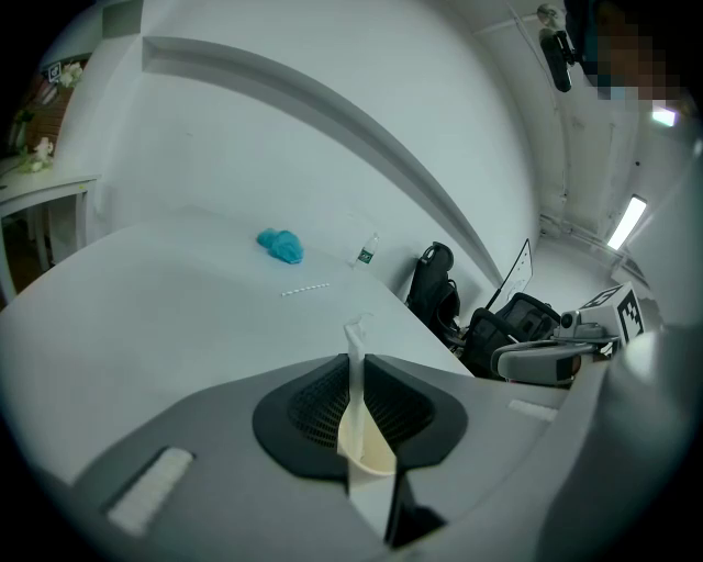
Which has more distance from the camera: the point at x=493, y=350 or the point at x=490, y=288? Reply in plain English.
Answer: The point at x=490, y=288 lies farther out.
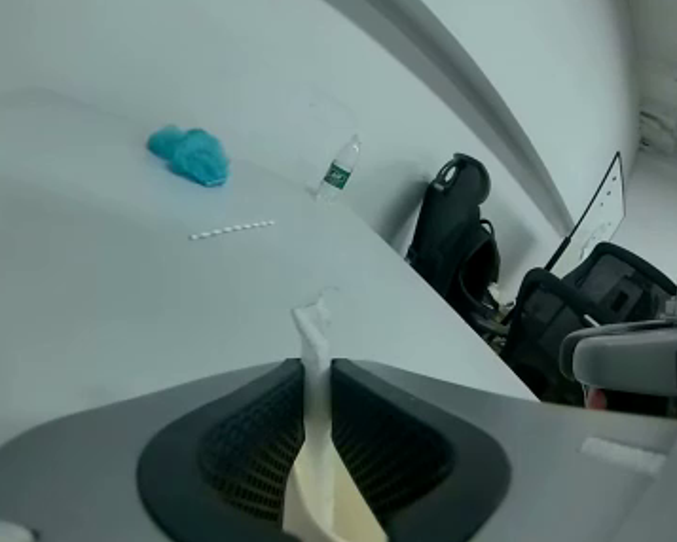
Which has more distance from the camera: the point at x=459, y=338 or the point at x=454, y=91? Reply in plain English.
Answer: The point at x=454, y=91 lies farther out.
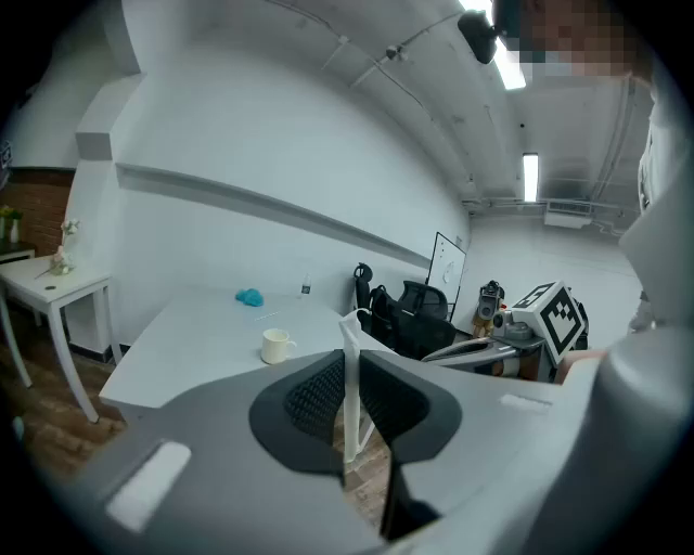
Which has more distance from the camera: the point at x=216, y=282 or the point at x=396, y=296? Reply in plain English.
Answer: The point at x=396, y=296 lies farther out.
